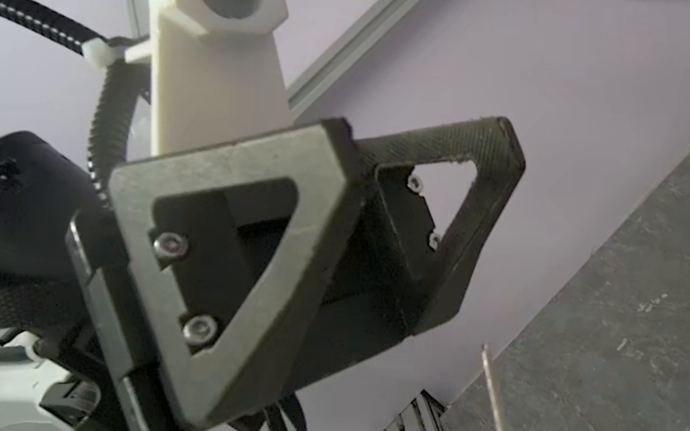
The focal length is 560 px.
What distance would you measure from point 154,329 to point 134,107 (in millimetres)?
88

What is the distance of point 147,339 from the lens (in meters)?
0.17

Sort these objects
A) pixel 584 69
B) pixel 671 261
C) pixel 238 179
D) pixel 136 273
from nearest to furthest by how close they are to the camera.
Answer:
pixel 238 179 → pixel 136 273 → pixel 671 261 → pixel 584 69

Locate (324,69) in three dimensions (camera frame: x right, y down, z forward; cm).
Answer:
(-1.4, -15.0, 66.7)

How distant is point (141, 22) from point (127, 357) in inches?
4.16

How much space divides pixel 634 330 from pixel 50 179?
1.679 feet

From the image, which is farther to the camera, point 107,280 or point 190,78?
point 190,78

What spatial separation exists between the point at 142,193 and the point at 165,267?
0.02 metres

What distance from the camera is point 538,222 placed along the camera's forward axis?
72.4 centimetres

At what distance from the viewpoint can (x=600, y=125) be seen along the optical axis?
703 millimetres

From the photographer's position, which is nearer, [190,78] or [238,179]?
[238,179]

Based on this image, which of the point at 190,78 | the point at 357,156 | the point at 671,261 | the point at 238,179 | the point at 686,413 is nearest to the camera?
the point at 357,156

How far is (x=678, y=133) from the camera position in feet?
2.32

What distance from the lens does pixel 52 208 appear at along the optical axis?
0.810 ft

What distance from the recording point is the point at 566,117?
0.70 metres

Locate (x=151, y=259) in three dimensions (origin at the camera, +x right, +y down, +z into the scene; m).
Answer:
(-0.044, 0.011, 0.160)

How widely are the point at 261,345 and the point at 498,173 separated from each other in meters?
0.07

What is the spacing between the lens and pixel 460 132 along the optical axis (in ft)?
0.50

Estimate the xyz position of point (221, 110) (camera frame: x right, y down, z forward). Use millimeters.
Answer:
(-36, -32, 208)

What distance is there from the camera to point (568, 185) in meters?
0.71

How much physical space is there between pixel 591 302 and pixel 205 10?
0.57 m

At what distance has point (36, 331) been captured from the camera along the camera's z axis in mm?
243
